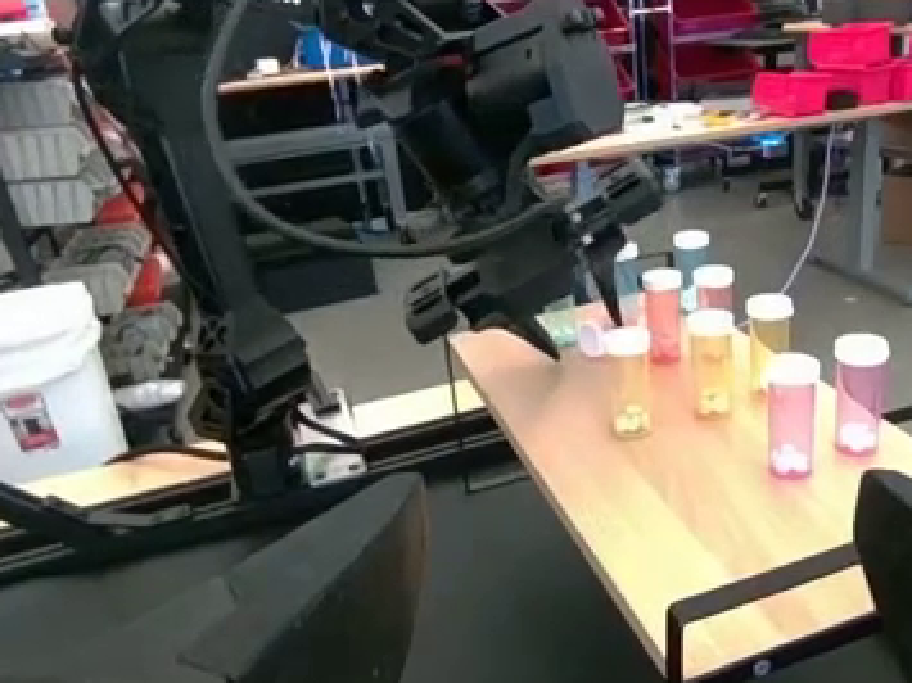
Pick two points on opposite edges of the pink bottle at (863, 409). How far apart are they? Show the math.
Physical size ≈ 6.5 cm
Opposite edges: (863, 335), (863, 455)
Size in pixels = 455 - 335 = 120 px
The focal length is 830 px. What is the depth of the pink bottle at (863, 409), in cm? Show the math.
Depth = focal length × physical size / size in pixels = 830 × 6.5 / 120 = 45.0 cm
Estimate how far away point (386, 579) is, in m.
0.09
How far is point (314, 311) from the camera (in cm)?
369.6
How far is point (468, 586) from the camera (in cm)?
59.9
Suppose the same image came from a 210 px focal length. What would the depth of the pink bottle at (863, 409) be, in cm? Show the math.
Depth = focal length × physical size / size in pixels = 210 × 6.5 / 120 = 11.4 cm
